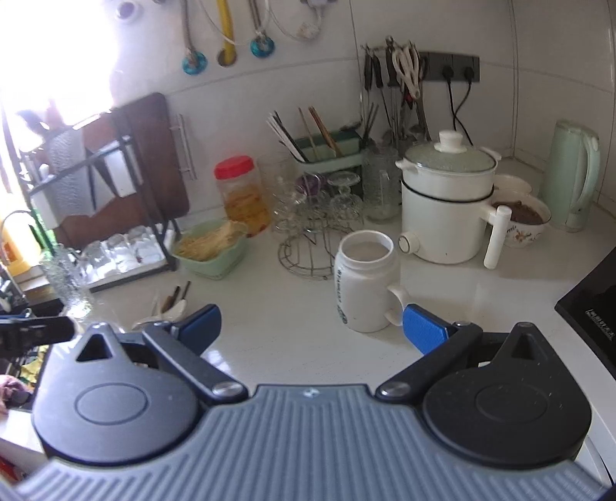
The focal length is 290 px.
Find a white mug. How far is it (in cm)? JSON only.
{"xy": [364, 283], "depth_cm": 33.9}
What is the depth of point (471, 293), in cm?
41.4
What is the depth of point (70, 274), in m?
0.457
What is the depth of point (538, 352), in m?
0.061
